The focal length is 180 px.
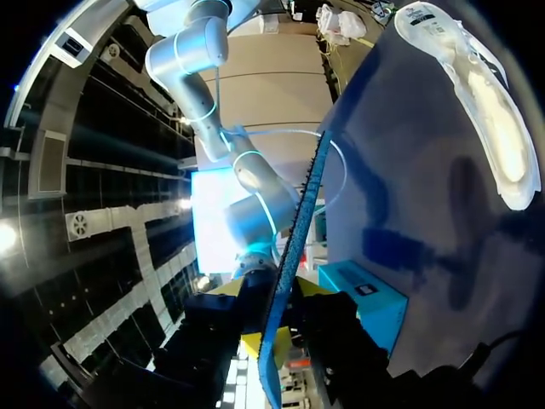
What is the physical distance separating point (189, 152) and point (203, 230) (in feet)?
19.17

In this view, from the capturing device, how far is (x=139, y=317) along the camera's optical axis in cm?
365.6

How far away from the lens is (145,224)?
4486 millimetres

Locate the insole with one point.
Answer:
[294,256]

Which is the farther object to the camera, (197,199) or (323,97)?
(323,97)

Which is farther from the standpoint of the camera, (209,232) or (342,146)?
(209,232)

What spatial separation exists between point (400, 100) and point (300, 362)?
3.28 metres

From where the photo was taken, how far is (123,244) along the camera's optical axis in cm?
362.5

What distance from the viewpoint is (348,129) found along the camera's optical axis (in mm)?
558

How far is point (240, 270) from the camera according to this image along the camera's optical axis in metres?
0.30

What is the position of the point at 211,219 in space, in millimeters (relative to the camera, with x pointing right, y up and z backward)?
(-577, -104, -1685)

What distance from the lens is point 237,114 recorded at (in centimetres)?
196.2

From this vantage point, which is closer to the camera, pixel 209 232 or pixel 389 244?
pixel 389 244

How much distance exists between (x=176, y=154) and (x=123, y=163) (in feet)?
7.72

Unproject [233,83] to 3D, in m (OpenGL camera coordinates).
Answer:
(-0.487, 1.645, -1.908)

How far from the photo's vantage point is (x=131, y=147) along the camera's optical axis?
12.121ft

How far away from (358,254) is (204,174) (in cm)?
155.2

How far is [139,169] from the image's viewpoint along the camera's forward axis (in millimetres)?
4118
